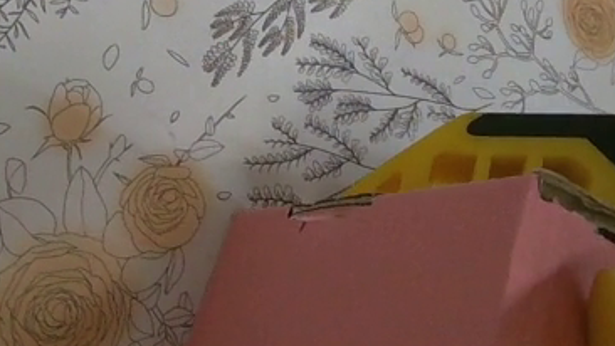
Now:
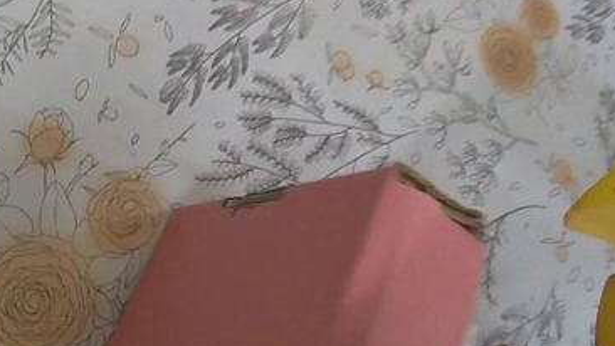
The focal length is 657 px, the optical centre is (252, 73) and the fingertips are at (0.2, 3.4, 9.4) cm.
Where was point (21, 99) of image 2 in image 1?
[38, 69]
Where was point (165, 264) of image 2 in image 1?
[227, 282]
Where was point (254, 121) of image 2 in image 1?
[312, 94]
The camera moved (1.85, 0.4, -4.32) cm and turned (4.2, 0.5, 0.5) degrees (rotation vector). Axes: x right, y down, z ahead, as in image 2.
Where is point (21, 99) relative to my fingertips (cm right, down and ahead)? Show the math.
Same point in image 1: (38, 69)
Lens distortion: small
With the camera's turn undone = (38, 69) rotated by (-4.2, -0.5, -0.5) degrees = (31, 119)
Disparity in y = 119 − 99 = 20 px
Pixels from centre = 119 − 73 = 46 px
Depth = (focal length × move down − pixels from centre × move ahead) ÷ disparity = (657 × 0.4 − 46 × (-4.32)) ÷ 20 = (262.8 − (-198.72)) ÷ 20 = 461.52 ÷ 20 = 23.1 cm
Right of the camera = (x − centre x) × depth ÷ focal length = (21 − 252) × 23.1 ÷ 657 = -8.1 cm
Down from the camera = (y − centre y) × depth ÷ focal length = (99 − 73) × 23.1 ÷ 657 = 0.9 cm
Offset = (right, down, depth) − fingertips = (-8.1, 0.9, 23.1) − (0.2, 3.4, 9.4) = (-8.3, -2.5, 13.7) cm
Would the fingertips close on that exact spot? no
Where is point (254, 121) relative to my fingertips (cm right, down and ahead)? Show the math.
Same point in image 1: (312, 94)
Lens distortion: small
With the camera's turn undone = (312, 94) rotated by (-4.2, -0.5, -0.5) degrees = (307, 142)
Disparity in x = 307 − 254 = 53 px
Pixels from centre = 307 − 252 = 55 px
Depth = (focal length × move right − pixels from centre × move ahead) ÷ disparity = (657 × 1.85 − 55 × (-4.32)) ÷ 53 = (1215.45 − (-237.6)) ÷ 53 = 1453.05 ÷ 53 = 27.4 cm
Right of the camera = (x − centre x) × depth ÷ focal length = (254 − 252) × 27.4 ÷ 657 = 0.1 cm
Down from the camera = (y − centre y) × depth ÷ focal length = (121 − 73) × 27.4 ÷ 657 = 2.0 cm
Offset = (right, down, depth) − fingertips = (0.1, 2.0, 27.4) − (0.2, 3.4, 9.4) = (-0.1, -1.4, 18.0) cm
Would the fingertips close on that exact spot? no
